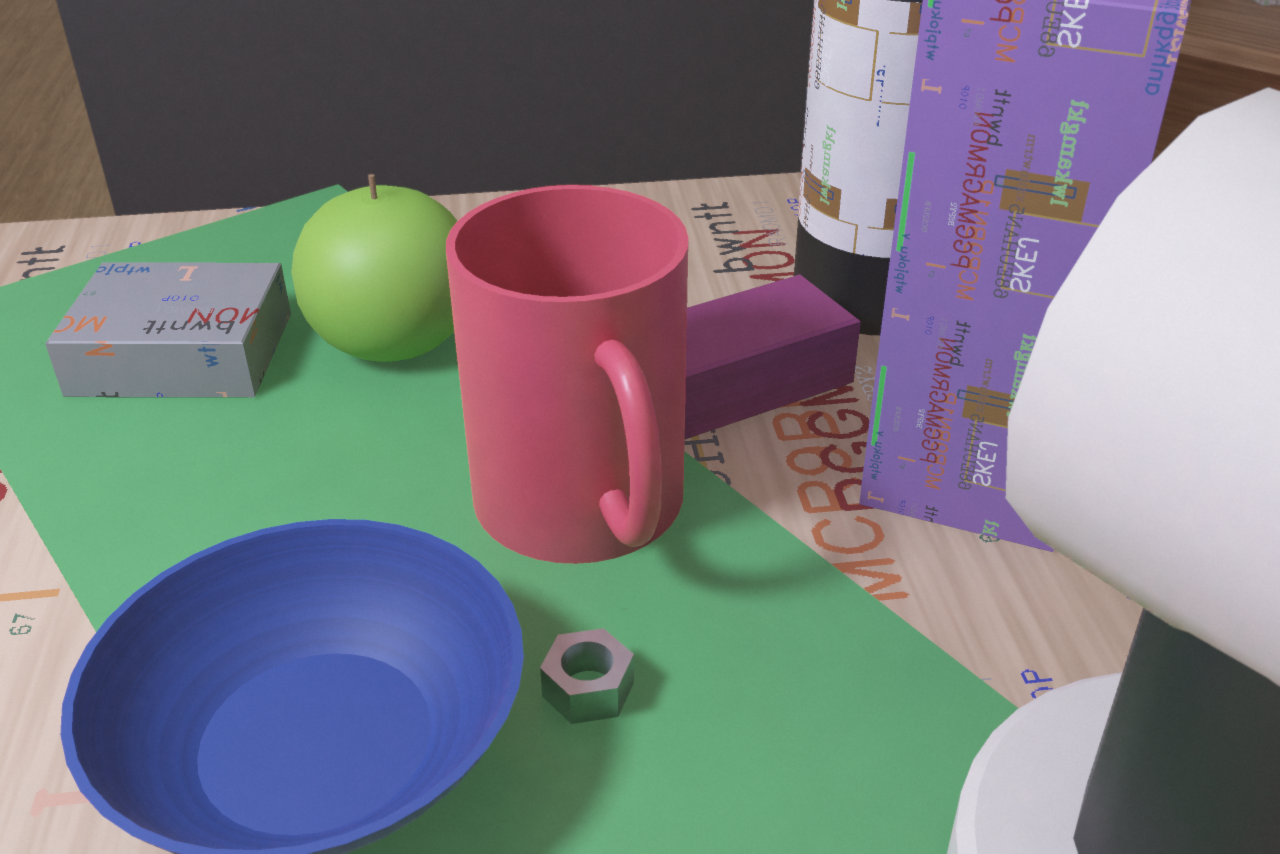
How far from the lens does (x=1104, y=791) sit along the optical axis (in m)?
0.301

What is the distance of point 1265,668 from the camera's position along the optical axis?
23.2cm

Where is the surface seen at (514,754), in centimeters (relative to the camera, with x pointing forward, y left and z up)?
(38.9, 3.8, -9.9)

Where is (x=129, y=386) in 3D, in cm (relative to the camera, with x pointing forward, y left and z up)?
(53.6, 21.3, 1.7)

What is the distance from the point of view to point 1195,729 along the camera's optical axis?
0.260 metres

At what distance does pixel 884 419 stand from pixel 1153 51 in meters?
0.154

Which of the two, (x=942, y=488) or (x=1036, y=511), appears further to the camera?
(x=942, y=488)

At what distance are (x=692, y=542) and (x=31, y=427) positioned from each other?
27.7 centimetres

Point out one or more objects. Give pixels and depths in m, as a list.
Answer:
- nut (590, 693): 0.392 m
- block (764, 352): 0.509 m

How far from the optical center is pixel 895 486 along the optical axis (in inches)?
18.58

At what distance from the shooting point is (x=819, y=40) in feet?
1.722

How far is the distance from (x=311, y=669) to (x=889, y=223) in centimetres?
29.8

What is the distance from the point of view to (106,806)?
33.2cm

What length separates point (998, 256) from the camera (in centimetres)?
40.5

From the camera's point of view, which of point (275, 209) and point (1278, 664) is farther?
point (275, 209)

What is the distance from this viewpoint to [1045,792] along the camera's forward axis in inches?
13.18

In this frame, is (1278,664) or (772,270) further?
(772,270)

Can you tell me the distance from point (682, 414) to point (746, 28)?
0.526 meters
